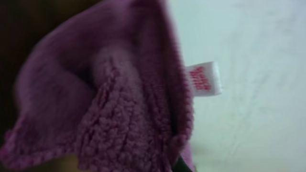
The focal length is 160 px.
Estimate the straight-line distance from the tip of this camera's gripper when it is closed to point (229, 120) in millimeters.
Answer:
329

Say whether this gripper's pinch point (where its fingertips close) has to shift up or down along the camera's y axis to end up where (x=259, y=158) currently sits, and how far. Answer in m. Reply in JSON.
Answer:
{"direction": "down", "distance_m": 0.181}

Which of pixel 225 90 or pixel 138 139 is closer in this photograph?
pixel 138 139

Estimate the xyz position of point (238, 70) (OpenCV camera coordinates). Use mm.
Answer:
(140, -27, 254)

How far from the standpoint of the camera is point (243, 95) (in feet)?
0.97

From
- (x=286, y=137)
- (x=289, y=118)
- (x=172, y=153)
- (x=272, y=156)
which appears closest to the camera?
(x=172, y=153)

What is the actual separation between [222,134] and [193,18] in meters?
0.33

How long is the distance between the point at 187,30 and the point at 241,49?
0.08m

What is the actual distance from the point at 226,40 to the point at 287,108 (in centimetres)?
21.0

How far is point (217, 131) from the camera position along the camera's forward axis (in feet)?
1.38

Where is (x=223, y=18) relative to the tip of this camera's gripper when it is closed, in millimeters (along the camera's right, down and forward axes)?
(90, -121, 101)

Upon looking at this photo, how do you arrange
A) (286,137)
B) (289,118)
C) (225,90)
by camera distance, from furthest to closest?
1. (286,137)
2. (289,118)
3. (225,90)

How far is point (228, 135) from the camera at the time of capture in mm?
411

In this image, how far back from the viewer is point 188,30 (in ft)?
0.74

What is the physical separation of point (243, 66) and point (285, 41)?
6.0cm

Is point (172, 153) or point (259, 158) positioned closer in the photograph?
point (172, 153)

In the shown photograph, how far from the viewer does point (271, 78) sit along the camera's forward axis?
25.7cm

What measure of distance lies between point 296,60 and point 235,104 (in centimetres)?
12.6

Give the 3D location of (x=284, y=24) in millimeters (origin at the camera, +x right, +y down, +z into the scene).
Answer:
(172, -81, 202)

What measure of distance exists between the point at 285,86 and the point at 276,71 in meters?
0.04

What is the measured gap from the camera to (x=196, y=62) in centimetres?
26.4

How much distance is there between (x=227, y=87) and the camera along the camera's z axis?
11.38 inches

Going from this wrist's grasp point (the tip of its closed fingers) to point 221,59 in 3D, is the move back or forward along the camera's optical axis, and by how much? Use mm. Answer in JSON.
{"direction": "forward", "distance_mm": 151}

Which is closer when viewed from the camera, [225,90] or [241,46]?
[241,46]

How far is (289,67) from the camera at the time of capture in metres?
0.24

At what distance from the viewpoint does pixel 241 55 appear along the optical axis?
0.23 metres

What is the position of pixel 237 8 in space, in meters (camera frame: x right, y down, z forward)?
(0.101, -0.095, 0.188)
